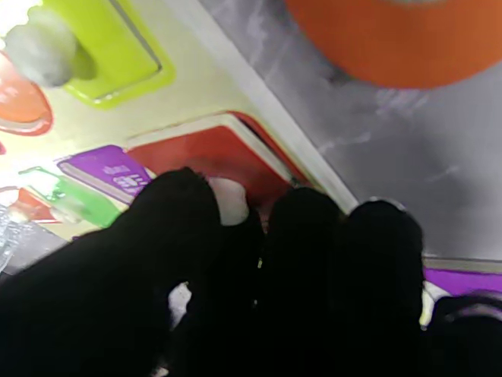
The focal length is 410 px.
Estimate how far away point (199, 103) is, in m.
0.092
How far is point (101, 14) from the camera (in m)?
0.078
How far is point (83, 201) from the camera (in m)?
0.183
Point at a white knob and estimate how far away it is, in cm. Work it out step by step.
Position in the image: (41, 41)
Edges: (21, 74), (67, 25)
Apparent span = sqrt((67 - 21)**2 + (74 - 25)**2) = 67 px
True span ~ 1.4 cm
Depth = focal length * true span / apparent span = 410 * 1.4 / 67 = 8.6 cm
